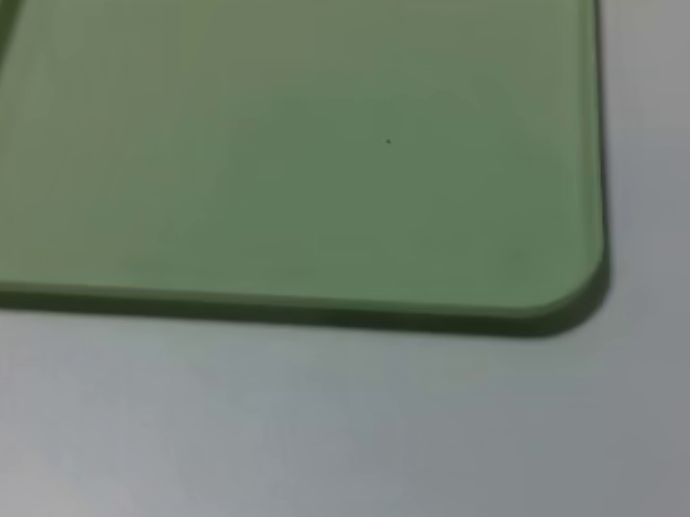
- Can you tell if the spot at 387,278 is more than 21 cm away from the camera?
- yes
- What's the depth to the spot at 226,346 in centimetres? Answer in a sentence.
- The range from the camera to the spot at 226,346 is 39.3 cm.
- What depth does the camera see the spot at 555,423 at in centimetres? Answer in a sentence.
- The photo places the spot at 555,423 at a depth of 37.3 cm.
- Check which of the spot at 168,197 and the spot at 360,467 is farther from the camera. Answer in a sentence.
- Comparing how far the spot at 168,197 and the spot at 360,467 are from the camera, the farther is the spot at 168,197.
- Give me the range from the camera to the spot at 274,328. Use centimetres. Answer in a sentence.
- The range from the camera to the spot at 274,328 is 39.7 cm.
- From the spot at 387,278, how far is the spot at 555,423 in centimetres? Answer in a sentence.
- Taking depth into account, the spot at 387,278 and the spot at 555,423 are 8.3 cm apart.
